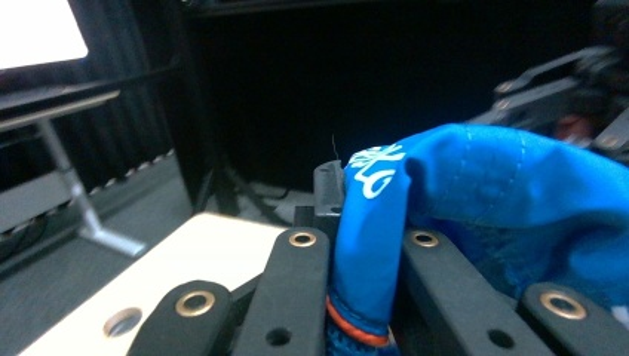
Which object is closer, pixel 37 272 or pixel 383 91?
pixel 383 91

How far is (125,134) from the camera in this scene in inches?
84.31

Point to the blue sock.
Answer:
(416,215)

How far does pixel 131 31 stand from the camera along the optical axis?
6.864 feet

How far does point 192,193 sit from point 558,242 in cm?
165.0

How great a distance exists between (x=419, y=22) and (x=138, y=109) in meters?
1.909

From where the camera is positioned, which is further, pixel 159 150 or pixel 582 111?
pixel 159 150

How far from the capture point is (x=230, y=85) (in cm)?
157.9

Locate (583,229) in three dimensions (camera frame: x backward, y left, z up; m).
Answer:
(-0.077, -0.065, -0.012)

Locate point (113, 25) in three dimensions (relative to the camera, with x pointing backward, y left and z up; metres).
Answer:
(-1.987, 1.246, 0.948)

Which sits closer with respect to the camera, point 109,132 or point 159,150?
point 109,132

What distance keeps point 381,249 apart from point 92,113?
91.45 inches

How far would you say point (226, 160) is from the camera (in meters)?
1.509

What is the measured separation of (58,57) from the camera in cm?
168.8

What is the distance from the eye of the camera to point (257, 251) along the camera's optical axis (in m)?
0.537

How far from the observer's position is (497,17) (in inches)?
39.59

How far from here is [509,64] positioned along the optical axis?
41.18 inches

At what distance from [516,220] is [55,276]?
1.836 metres
